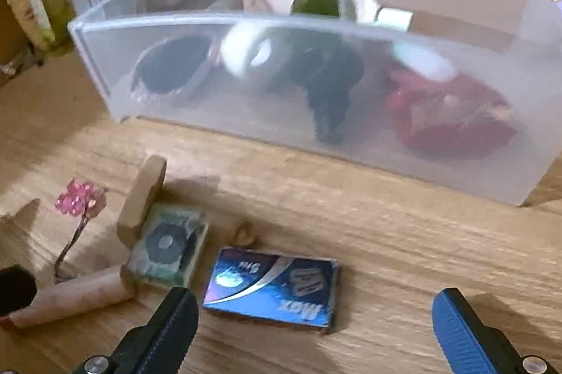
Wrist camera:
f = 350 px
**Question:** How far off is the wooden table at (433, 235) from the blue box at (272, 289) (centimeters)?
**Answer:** ~7.2 centimeters

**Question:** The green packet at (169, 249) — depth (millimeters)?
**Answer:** The green packet at (169, 249) sits about 133 millimeters away.

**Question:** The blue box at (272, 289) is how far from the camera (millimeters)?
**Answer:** 127 millimeters, roughly.

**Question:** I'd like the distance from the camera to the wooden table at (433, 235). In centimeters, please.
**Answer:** The depth is 14.5 centimeters.

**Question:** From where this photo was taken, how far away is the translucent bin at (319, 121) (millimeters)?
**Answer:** I'd say 155 millimeters.

